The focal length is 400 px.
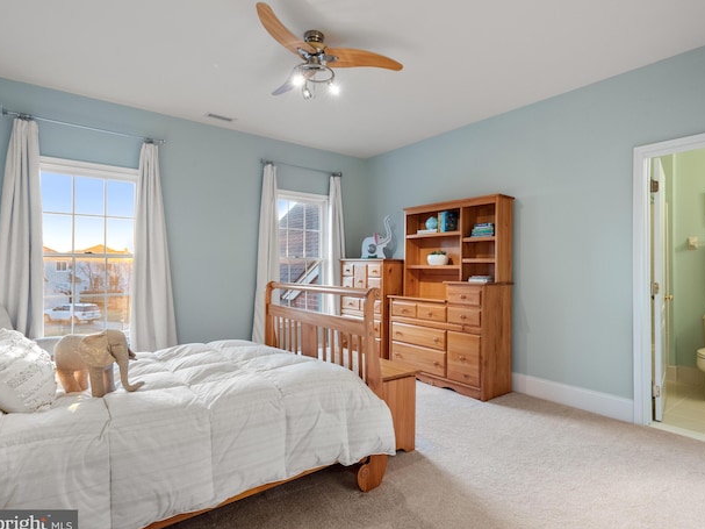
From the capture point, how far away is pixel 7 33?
2621 mm

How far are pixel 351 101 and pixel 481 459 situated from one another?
3057mm

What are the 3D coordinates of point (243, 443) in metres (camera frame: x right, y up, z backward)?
(-0.47, -0.77, -1.73)

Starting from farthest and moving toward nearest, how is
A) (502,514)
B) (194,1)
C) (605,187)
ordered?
(605,187) → (194,1) → (502,514)

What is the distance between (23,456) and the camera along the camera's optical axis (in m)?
1.36

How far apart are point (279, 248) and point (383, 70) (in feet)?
8.01

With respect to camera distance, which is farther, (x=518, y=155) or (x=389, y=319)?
(x=389, y=319)

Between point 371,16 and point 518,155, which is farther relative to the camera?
point 518,155

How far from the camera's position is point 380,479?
217cm

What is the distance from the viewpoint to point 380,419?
211 cm

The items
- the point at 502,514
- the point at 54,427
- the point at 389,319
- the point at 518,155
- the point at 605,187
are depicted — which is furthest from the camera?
the point at 389,319

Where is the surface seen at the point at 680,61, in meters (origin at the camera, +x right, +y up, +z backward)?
(2.34, 1.46, -2.80)

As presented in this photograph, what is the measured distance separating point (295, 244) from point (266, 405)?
11.2ft

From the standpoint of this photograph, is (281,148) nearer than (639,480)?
No

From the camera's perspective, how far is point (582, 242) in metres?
3.37

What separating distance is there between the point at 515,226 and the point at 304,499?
3.01m

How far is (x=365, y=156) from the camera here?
18.3 feet

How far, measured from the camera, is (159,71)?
311cm

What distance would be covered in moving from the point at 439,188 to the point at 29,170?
3.91m

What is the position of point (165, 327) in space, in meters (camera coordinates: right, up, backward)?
(-1.79, -0.60, -3.86)

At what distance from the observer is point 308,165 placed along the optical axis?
5.09m

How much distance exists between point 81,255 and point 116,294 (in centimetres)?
47

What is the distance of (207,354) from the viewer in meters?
2.46
